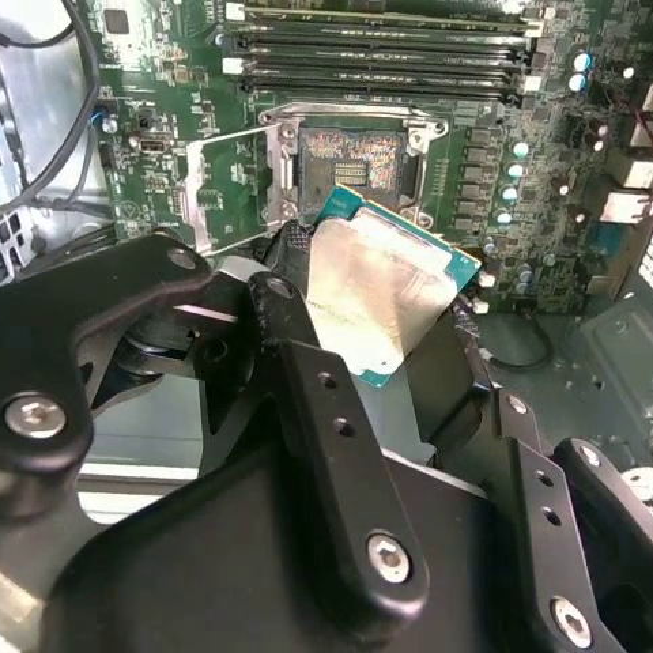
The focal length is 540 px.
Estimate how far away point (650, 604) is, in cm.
8.4
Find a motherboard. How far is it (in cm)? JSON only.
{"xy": [474, 116], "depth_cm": 28.9}
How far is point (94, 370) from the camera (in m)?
0.086
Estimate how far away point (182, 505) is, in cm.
6.6
